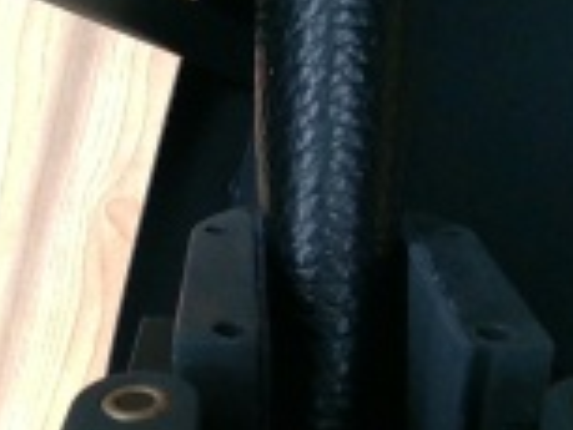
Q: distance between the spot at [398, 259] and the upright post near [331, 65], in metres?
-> 0.026 m
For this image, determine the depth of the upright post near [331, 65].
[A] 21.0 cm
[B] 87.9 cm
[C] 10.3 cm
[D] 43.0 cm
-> [C] 10.3 cm
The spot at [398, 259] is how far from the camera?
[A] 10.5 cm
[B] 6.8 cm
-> [A] 10.5 cm
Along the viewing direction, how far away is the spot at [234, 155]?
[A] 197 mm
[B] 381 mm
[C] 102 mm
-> [A] 197 mm
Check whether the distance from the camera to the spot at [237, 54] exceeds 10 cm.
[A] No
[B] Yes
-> [B] Yes
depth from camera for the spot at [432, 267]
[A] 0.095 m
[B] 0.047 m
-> [A] 0.095 m
